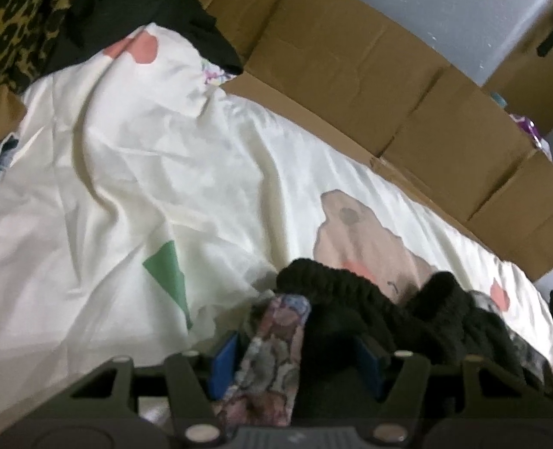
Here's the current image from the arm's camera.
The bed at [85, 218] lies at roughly 6.4 inches from the camera.
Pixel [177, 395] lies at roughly 2.7 inches from the camera.
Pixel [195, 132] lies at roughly 10.9 inches from the camera.
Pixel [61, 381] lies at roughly 4.0 inches from the camera.
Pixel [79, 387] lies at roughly 2.7 inches from the camera.
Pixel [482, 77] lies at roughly 18.6 inches from the camera.
